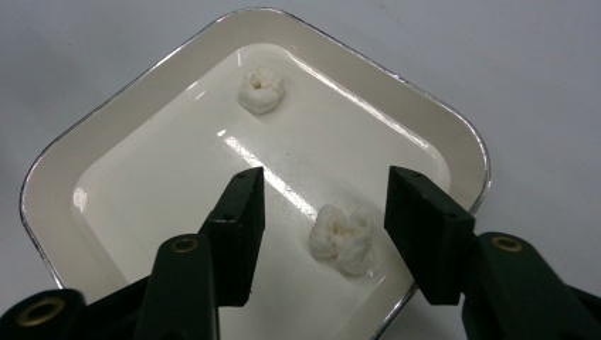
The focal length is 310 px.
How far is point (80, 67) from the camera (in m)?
0.183
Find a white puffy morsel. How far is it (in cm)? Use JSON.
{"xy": [261, 87], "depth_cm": 14.6}
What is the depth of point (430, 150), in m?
0.133
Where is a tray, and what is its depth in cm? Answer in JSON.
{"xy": [128, 179], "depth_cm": 14.4}
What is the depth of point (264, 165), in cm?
13.9
